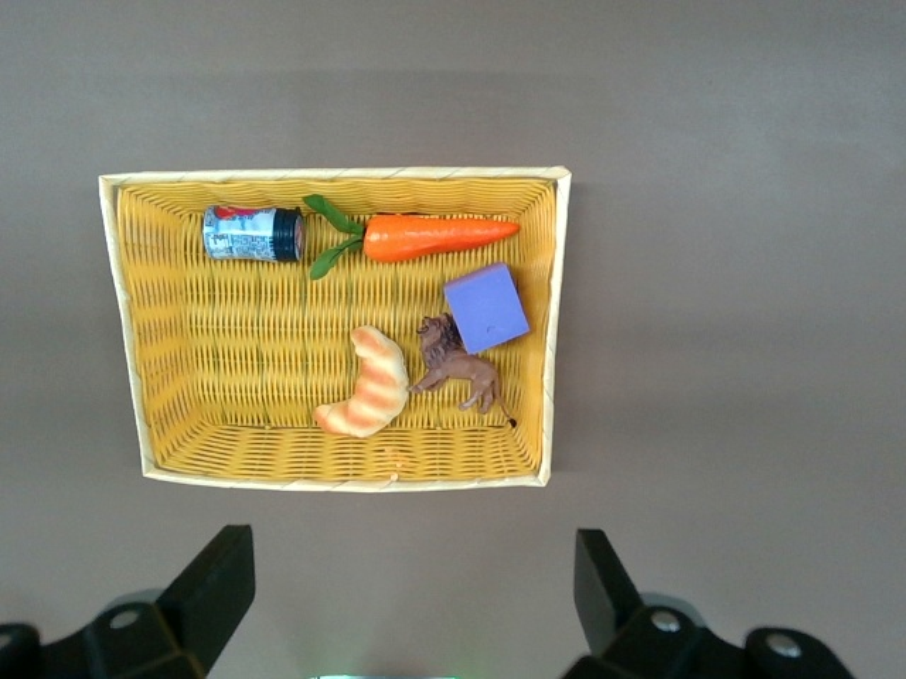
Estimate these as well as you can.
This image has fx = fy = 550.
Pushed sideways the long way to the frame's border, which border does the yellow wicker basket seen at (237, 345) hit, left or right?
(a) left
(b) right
(b) right
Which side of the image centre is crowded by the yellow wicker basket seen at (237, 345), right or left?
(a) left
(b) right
(a) left
